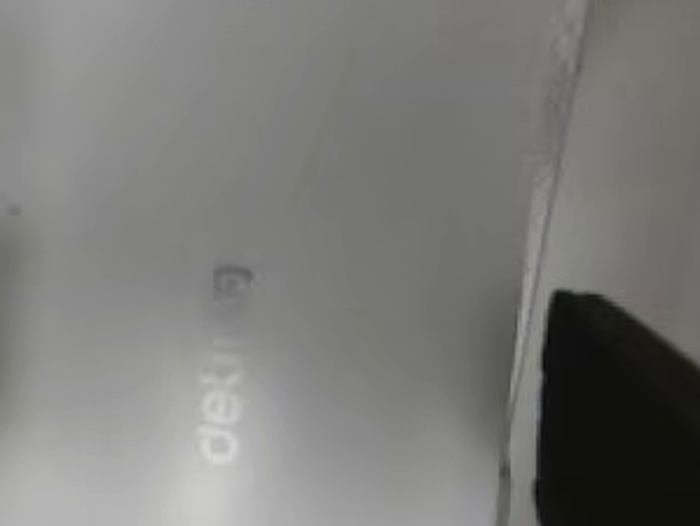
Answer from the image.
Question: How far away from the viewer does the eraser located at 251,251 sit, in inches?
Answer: About 4.7 inches

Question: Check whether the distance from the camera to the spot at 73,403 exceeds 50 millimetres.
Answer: Yes

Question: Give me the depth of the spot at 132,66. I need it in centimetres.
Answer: About 11.4 centimetres

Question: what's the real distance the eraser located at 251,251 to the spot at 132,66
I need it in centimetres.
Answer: About 2.3 centimetres

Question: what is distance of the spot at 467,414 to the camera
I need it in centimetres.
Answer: About 12.8 centimetres

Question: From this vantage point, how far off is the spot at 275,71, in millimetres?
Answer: About 114 millimetres

